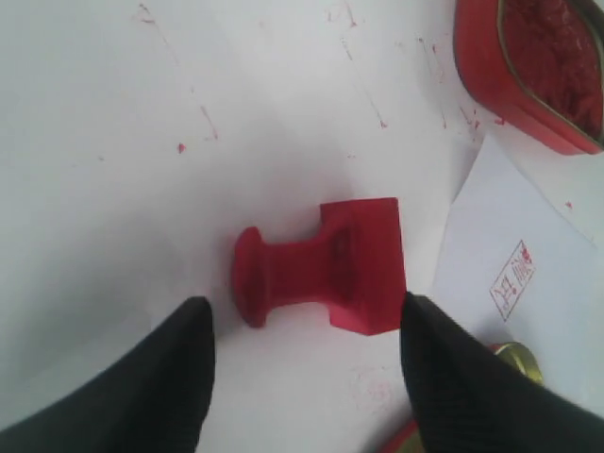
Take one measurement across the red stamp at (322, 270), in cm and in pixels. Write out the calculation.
Actual size ~ 5.6 cm
Opposite edges: (231, 277), (403, 264)
Apparent size = sqrt((403 - 231)**2 + (277 - 264)**2) = 172 px
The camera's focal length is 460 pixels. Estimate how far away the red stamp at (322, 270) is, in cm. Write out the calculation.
Distance from the camera = focal length * actual size / apparent size = 460 * 5.6 / 172 = 15.0 cm
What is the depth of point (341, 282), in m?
0.152
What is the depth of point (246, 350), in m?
0.142
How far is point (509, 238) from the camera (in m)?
0.236
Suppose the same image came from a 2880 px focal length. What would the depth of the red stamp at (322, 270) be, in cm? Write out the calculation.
Distance from the camera = focal length * actual size / apparent size = 2880 * 5.6 / 172 = 93.8 cm
